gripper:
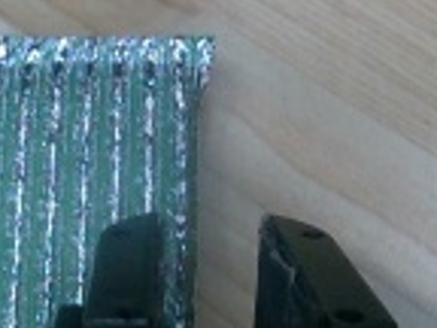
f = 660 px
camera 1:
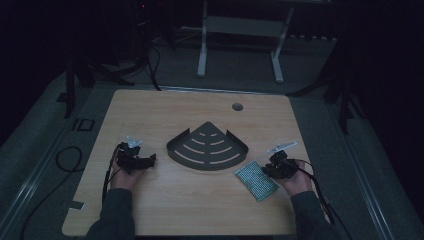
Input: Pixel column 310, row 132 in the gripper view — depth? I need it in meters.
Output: 0.150 metres
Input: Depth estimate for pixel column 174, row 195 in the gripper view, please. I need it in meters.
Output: 0.139 metres
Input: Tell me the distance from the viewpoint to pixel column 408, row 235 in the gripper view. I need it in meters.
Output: 0.145 metres
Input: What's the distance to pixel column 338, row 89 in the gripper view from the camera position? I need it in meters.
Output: 0.154 metres
